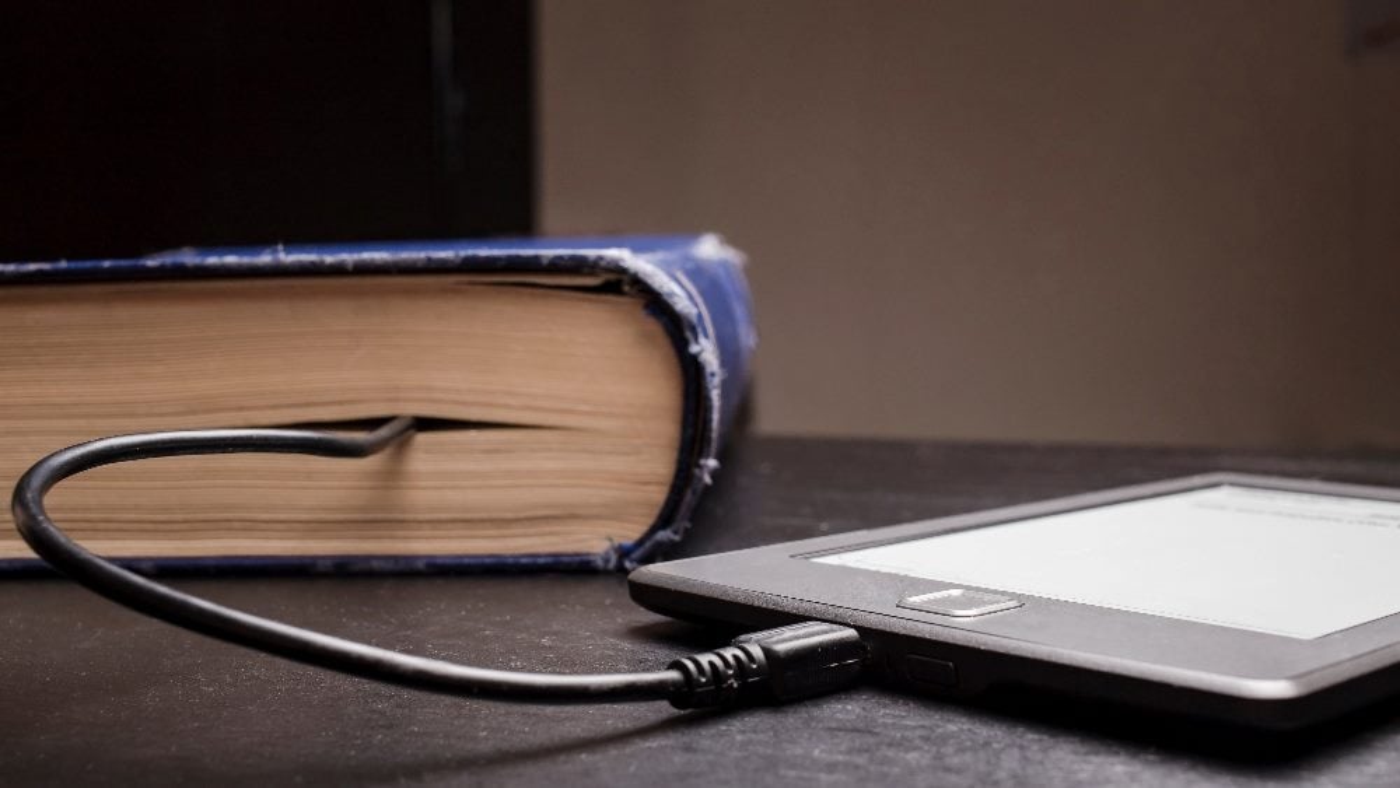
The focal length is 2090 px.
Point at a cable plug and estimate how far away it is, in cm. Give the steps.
Position in the image: (772, 666)
Opposite edges: (672, 693), (865, 648)
Size in the image = √((865 − 672)² + (693 − 648)²) = 198 px
Physical size ≈ 2.8 cm
Depth = focal length × physical size ÷ size in the image = 2090 × 2.8 ÷ 198 = 29.6 cm
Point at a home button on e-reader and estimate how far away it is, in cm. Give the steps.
Position in the image: (959, 602)
Opposite edges: (899, 602), (1019, 603)
Size in the image = √((1019 − 899)² + (603 − 602)²) = 120 px
Physical size ≈ 1.7 cm
Depth = focal length × physical size ÷ size in the image = 2090 × 1.7 ÷ 120 = 29.6 cm
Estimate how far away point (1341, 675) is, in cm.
26.7
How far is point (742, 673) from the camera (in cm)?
29.1
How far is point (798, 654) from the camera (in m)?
0.293
